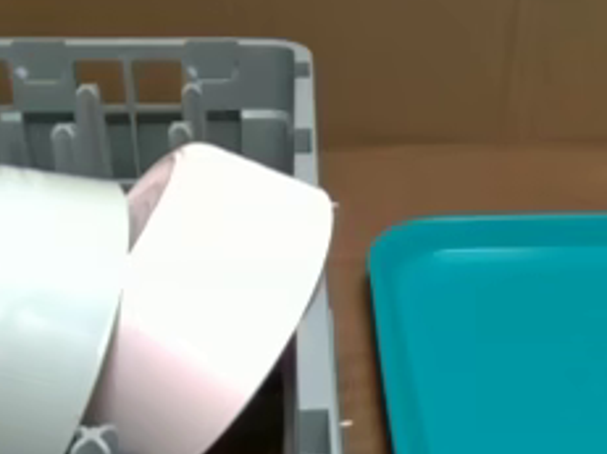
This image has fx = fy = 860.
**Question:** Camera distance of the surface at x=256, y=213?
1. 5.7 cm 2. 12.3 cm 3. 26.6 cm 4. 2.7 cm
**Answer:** 3

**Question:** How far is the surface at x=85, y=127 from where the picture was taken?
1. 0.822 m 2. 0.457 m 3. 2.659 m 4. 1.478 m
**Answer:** 2

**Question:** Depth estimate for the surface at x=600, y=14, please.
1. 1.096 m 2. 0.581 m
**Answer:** 2

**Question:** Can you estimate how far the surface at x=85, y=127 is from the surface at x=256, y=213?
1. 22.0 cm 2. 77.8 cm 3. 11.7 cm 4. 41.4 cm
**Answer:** 1

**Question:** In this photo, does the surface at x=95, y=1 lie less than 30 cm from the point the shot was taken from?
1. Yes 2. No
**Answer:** 2

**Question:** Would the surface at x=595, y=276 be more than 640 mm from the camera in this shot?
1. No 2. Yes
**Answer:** 1

